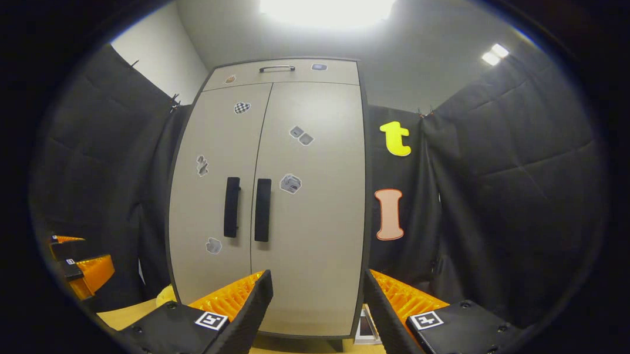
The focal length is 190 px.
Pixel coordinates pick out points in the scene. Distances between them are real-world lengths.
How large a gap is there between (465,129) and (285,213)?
88.5cm

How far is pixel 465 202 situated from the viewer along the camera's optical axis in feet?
2.072

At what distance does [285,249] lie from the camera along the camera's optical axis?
0.368 meters

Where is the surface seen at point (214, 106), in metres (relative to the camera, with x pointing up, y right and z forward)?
(0.244, -0.296, 0.466)

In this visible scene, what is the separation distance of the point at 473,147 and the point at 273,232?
860mm

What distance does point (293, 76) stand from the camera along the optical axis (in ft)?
1.628

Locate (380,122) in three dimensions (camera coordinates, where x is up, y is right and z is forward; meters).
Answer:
(0.367, 0.379, 1.021)

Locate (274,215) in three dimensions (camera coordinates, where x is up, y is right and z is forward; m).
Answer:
(-0.091, -0.087, 0.387)

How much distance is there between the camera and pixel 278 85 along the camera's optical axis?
48.4cm

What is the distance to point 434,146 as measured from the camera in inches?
34.51

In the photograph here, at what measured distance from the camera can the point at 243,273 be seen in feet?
1.148

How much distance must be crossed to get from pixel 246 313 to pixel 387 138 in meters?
1.081

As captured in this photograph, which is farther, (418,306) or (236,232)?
(236,232)

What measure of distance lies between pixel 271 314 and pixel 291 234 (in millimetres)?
239

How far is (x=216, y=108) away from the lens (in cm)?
46.3

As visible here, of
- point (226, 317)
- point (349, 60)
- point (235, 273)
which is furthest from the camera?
point (349, 60)

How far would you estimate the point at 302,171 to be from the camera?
41.3 centimetres

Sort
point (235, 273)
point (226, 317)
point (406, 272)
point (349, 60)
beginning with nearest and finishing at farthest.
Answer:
point (226, 317) → point (235, 273) → point (349, 60) → point (406, 272)

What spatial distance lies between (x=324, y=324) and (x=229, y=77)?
857mm

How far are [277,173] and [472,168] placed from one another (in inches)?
30.39

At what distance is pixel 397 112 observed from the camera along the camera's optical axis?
1043mm

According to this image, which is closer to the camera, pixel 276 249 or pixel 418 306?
pixel 418 306

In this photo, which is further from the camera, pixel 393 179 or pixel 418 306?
pixel 393 179
